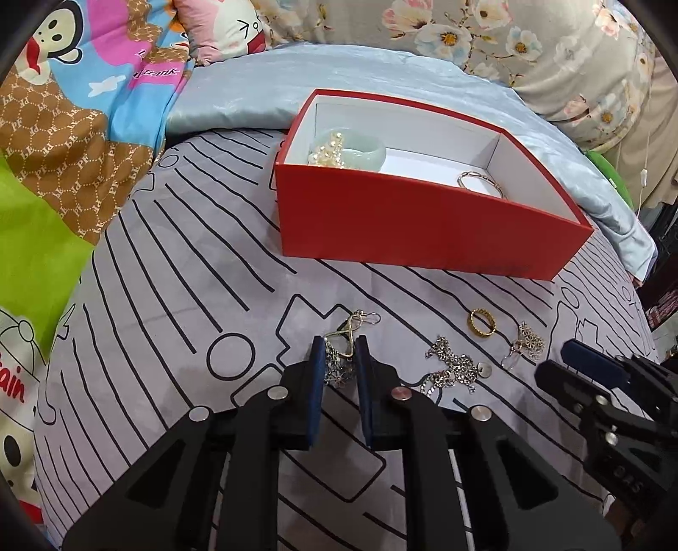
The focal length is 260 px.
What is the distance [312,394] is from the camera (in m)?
0.081

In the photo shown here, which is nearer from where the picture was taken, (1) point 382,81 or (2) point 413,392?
(2) point 413,392

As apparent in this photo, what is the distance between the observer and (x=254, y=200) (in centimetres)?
19.0

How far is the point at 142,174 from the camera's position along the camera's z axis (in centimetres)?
23.5

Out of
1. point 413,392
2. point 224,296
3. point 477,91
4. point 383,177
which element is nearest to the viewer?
point 413,392

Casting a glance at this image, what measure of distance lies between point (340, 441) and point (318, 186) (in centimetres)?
12.0

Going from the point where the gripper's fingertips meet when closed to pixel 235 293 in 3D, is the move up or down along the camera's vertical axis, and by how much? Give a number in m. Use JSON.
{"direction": "up", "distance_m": 0.024}

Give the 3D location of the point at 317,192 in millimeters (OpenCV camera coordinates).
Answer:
(-11, -41, 124)

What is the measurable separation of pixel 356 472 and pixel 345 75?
21.52 inches

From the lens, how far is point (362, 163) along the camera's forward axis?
21.7cm

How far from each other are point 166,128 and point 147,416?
1.071 ft

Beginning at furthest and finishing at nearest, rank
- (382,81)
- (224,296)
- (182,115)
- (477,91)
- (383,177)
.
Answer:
(477,91) > (382,81) > (182,115) > (224,296) > (383,177)

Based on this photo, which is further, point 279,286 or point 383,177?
point 279,286

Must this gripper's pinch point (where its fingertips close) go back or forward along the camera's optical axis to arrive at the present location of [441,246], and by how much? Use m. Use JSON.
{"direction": "forward", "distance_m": 0.020}

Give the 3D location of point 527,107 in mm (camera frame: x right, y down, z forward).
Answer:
(779, -693, 696)

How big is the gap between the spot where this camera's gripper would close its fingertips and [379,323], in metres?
0.026

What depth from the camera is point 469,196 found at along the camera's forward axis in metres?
0.119

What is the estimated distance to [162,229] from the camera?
6.44 inches

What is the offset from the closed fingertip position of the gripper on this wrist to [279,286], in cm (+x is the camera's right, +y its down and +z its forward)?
(-3.4, -2.8, 1.7)

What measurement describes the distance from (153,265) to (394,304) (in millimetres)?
159

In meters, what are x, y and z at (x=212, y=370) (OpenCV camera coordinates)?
(-0.063, 0.048, 0.113)

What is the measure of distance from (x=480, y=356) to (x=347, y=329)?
0.082m

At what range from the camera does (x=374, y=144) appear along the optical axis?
24.2cm

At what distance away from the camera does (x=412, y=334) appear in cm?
13.9

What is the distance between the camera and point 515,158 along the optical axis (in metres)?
0.222

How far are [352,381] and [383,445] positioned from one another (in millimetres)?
57

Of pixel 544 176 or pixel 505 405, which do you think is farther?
pixel 544 176
